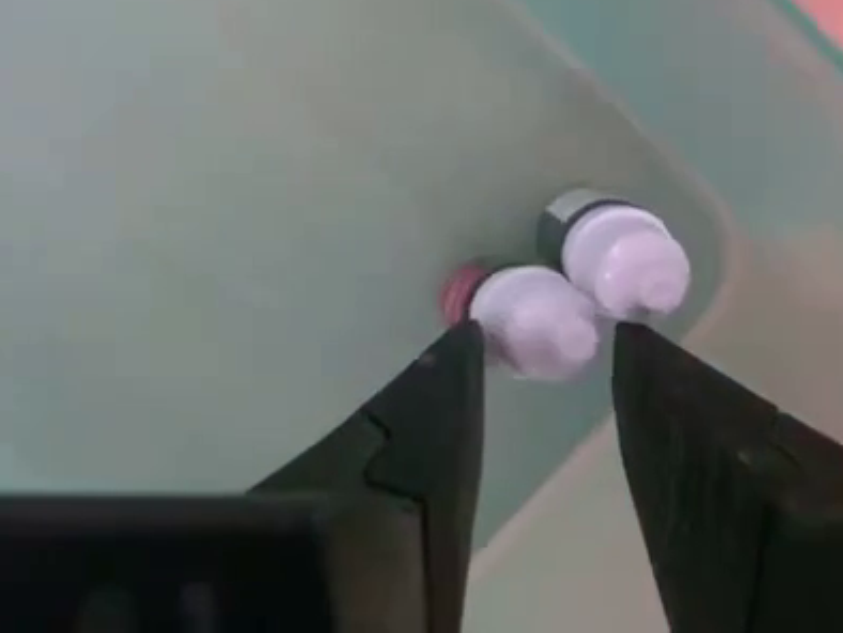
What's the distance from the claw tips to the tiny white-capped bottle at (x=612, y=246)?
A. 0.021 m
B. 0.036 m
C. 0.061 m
A
